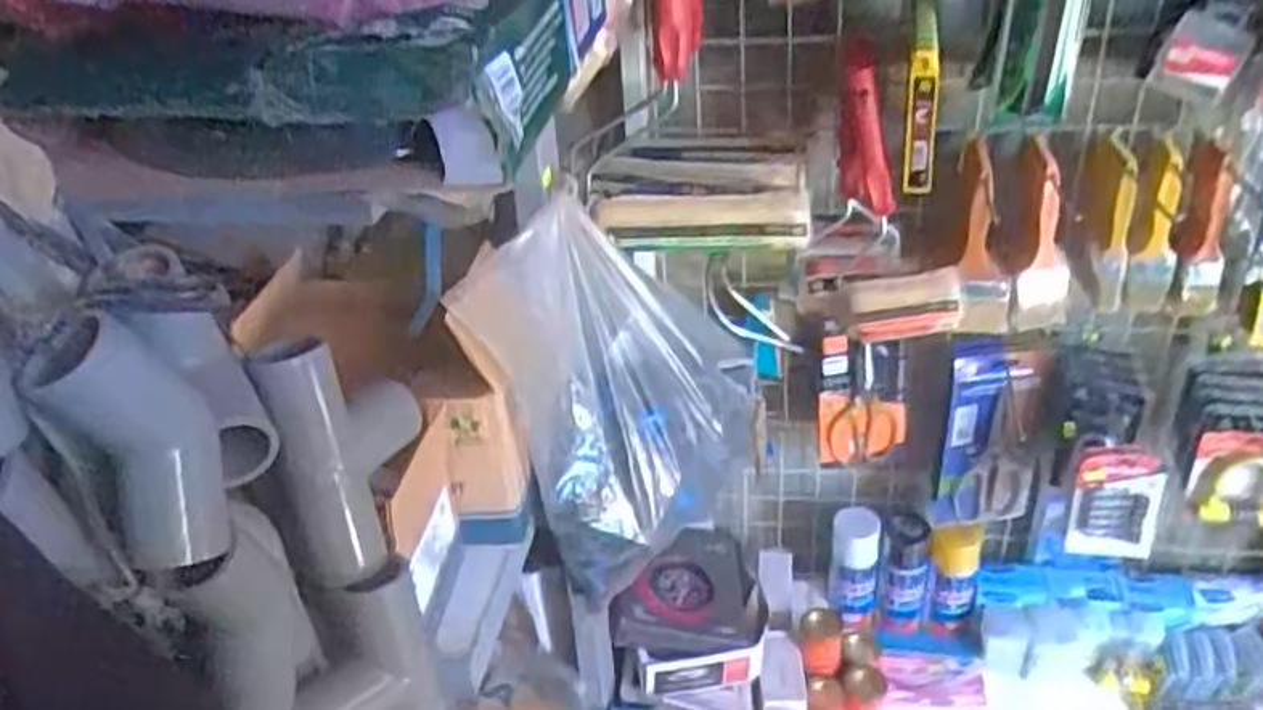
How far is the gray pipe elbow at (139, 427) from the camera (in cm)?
32.0
